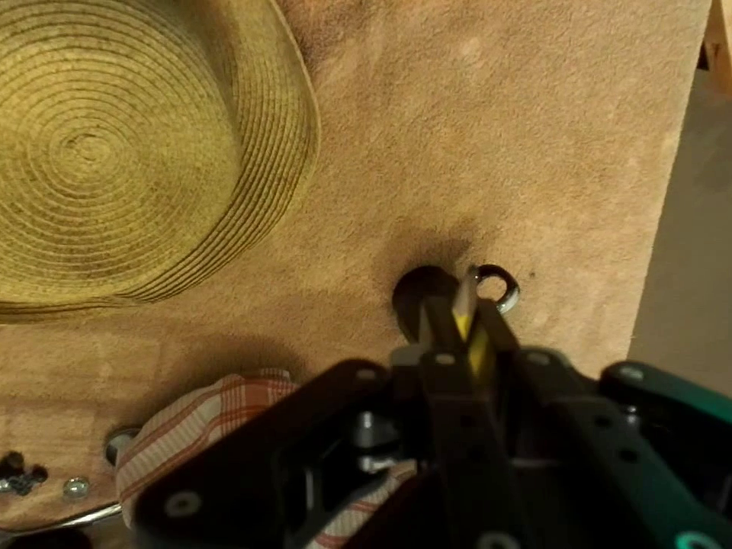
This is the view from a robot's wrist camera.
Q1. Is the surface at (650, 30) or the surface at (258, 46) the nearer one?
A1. the surface at (258, 46)

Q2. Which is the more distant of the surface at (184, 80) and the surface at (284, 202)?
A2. the surface at (284, 202)

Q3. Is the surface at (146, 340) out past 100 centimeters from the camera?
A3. nope

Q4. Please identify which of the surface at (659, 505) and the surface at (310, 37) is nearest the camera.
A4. the surface at (659, 505)

